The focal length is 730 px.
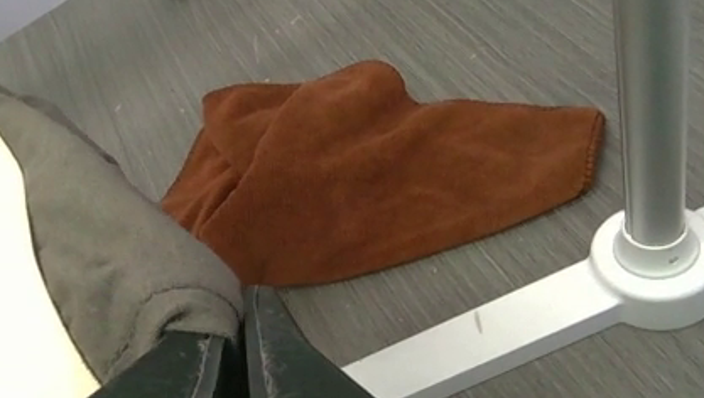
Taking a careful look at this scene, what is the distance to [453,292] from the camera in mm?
411

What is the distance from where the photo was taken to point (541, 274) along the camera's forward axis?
1.325ft

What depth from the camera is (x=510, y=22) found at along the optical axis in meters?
0.525

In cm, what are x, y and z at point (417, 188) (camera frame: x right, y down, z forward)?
(3.8, -0.6, 44.6)

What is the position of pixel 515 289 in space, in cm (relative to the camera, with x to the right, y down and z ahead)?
(8.5, 4.8, 40.3)

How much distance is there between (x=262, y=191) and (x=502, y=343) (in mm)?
154

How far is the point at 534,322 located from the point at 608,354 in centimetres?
3.8

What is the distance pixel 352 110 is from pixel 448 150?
6.4 cm

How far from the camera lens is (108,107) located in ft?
1.996

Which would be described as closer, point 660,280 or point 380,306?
point 660,280

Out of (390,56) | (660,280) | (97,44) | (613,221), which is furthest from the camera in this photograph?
(97,44)

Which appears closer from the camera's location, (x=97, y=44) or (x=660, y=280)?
(x=660, y=280)

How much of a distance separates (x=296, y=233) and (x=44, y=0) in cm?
55.6

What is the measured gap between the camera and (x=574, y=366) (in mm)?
370

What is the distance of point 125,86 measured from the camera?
2.028ft

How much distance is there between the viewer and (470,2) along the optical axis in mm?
551

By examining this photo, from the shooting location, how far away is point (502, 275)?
410 mm

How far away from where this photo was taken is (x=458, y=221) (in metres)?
0.430

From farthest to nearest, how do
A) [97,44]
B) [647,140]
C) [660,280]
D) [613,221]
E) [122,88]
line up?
[97,44], [122,88], [613,221], [660,280], [647,140]

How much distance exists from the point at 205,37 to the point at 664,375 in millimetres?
441

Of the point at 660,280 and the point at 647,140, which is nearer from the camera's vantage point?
the point at 647,140

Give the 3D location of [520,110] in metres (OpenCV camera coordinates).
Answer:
(0.101, -0.054, 0.467)

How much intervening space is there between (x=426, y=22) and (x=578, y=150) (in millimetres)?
175
